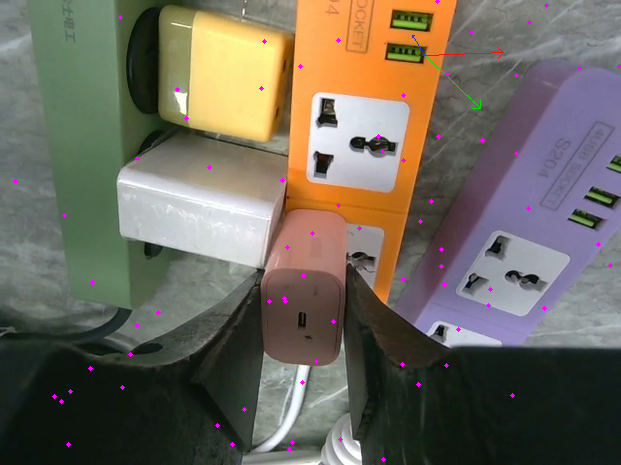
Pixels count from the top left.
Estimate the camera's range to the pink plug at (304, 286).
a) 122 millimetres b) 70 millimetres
a
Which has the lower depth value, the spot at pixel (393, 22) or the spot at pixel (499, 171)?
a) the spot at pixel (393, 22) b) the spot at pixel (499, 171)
a
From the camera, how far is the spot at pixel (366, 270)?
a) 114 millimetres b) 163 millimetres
b
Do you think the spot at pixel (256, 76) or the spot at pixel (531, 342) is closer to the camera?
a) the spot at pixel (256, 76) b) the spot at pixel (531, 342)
a
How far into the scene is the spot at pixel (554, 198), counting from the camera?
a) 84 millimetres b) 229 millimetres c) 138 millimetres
c
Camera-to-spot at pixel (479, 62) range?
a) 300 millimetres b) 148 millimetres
b
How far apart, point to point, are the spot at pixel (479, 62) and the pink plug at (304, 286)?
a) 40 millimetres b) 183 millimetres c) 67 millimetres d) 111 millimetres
d
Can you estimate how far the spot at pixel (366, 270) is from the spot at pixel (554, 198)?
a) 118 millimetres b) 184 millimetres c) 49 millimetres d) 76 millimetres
d
